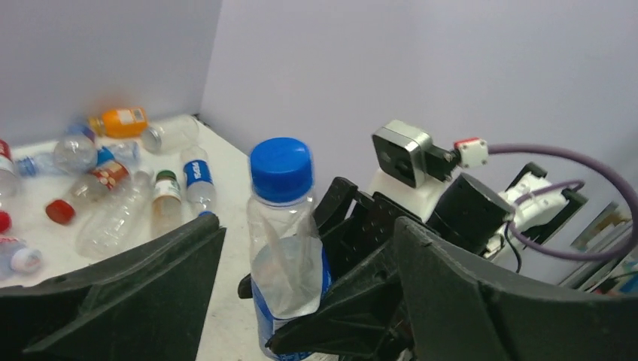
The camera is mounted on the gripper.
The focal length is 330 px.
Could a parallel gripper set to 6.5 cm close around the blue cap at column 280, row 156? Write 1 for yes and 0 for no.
1
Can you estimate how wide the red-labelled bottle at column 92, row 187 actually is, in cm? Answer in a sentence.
Side to side, the width of the red-labelled bottle at column 92, row 187 is about 4.8 cm.
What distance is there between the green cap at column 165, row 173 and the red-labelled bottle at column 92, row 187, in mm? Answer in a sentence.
Measured point to point, the green cap at column 165, row 173 and the red-labelled bottle at column 92, row 187 are 131 mm apart.
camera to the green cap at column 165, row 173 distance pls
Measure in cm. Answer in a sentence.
The green cap at column 165, row 173 lies at roughly 66.3 cm from the camera.
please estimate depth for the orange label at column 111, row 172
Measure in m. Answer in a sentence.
The orange label at column 111, row 172 has a depth from the camera of 0.601 m.
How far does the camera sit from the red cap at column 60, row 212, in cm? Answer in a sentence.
The red cap at column 60, row 212 lies at roughly 52.2 cm from the camera.
